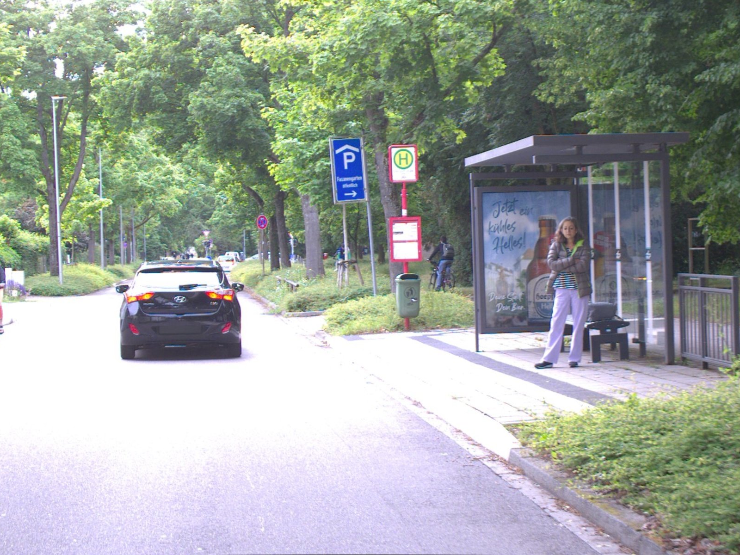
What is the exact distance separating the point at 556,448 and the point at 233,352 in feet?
47.1

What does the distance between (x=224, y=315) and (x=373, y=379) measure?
4.22m

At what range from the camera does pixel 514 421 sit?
12.4 metres

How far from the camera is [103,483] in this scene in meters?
10.5

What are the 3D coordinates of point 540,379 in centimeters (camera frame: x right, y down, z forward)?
(171, 101, 1592)

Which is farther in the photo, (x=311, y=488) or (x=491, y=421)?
(x=491, y=421)

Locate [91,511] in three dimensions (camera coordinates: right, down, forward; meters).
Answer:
(-1.65, 1.38, 9.38)

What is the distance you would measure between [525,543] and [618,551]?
49 centimetres

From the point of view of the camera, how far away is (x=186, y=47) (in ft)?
168

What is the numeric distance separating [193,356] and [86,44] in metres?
46.5

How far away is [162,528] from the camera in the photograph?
876cm

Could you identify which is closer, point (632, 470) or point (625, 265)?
point (632, 470)

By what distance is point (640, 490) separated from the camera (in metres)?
8.92

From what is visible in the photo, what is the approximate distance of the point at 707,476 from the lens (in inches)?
312

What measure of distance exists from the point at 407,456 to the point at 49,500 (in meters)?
3.06

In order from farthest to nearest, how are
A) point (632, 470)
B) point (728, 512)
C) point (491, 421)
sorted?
point (491, 421), point (632, 470), point (728, 512)

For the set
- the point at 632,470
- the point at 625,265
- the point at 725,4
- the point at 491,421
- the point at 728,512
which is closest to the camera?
the point at 728,512

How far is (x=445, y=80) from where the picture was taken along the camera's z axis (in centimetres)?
2880

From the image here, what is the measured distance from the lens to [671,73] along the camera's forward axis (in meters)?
24.9

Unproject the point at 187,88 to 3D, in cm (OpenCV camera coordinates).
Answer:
(-605, -621, 5233)

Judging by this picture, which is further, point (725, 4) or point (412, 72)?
point (412, 72)

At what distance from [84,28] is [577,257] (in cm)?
5258

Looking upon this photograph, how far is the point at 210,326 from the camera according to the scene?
22.4 m
